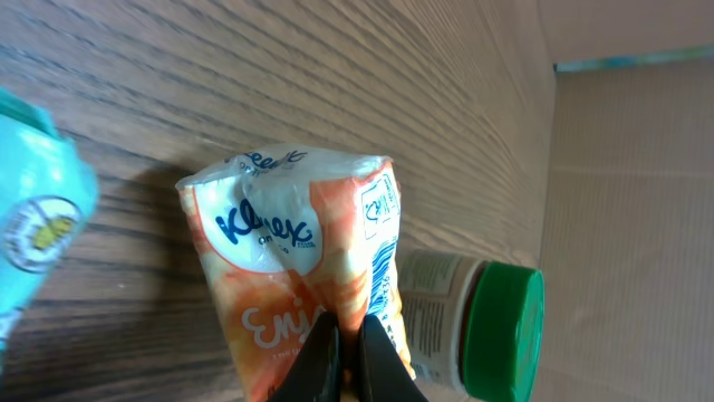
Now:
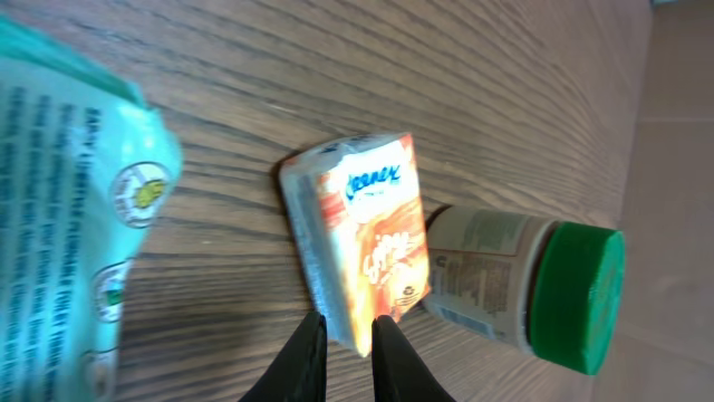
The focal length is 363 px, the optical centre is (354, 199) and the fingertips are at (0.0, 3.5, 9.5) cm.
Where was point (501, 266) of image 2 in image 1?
[435, 305]
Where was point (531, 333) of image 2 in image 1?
[464, 372]
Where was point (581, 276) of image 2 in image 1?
[508, 314]
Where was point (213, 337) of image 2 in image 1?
[122, 397]
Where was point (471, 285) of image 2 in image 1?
[407, 325]
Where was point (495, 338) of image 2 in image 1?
[431, 379]
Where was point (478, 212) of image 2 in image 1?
[413, 252]
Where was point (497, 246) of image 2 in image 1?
[430, 285]
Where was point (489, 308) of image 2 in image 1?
[424, 349]
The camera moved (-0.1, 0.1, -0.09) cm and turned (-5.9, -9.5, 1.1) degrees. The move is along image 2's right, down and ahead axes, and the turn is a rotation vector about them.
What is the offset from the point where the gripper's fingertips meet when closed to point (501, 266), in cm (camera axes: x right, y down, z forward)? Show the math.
Match in image 1: (435, 305)
Lens distortion: small
Without the rotation = (435, 305) rotated by (5.9, 9.5, -1.1) degrees = (500, 268)
Shift in y = 268 - 266 = 2 px, too small to triangulate
Depth ≈ 16.3 cm
Right of the camera = (x - centre x) * depth / focal length = (501 - 354) * 16.3 / 363 = 6.6 cm
Down from the camera = (y - centre y) * depth / focal length = (266 - 199) * 16.3 / 363 = 3.0 cm
From the fingertips = (right, down, depth) - fingertips = (6.6, 3.0, 16.3) - (0.0, 3.5, 9.5) = (6.6, -0.5, 6.8) cm
Between the fingers? no
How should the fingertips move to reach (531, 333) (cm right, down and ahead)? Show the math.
Match in image 1: (464, 372)
Lens distortion: small
Without the rotation = (464, 372) rotated by (5.9, 9.5, -1.1) degrees = (530, 335)
Shift in y = 335 - 333 = 2 px, too small to triangulate
Depth ≈ 15.4 cm
Right of the camera = (x - centre x) * depth / focal length = (531 - 354) * 15.4 / 363 = 7.5 cm
Down from the camera = (y - centre y) * depth / focal length = (333 - 199) * 15.4 / 363 = 5.7 cm
From the fingertips = (right, down, depth) - fingertips = (7.5, 5.7, 15.4) - (0.0, 3.5, 9.5) = (7.5, 2.2, 5.9) cm
Between the fingers? no
